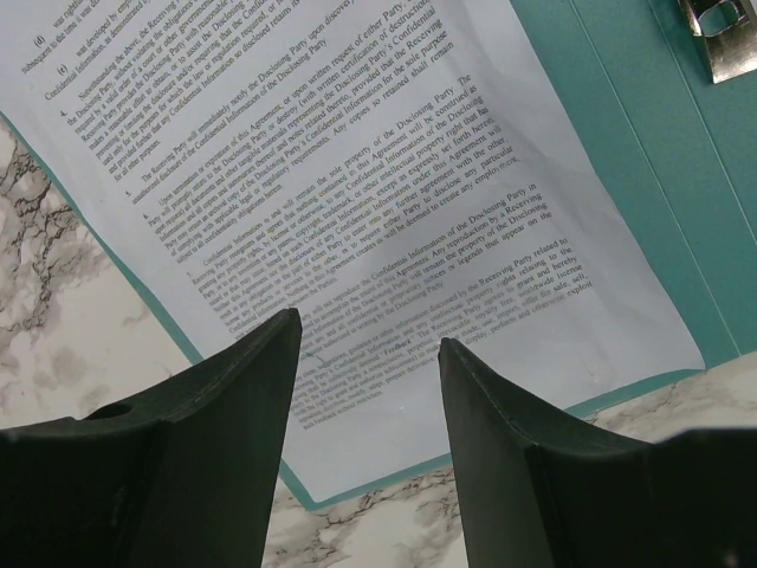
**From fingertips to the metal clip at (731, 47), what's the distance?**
The metal clip at (731, 47) is 0.16 m away.

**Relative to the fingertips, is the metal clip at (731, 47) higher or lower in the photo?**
In the photo, the metal clip at (731, 47) appears higher than the fingertips.

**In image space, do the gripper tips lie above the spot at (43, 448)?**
Yes.

